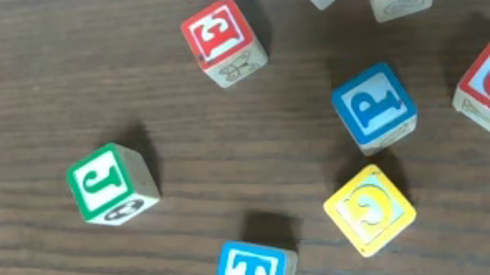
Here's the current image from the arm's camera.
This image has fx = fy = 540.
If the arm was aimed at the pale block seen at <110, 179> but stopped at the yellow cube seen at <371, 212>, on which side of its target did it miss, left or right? right
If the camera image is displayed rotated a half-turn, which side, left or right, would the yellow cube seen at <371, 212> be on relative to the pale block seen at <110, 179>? left
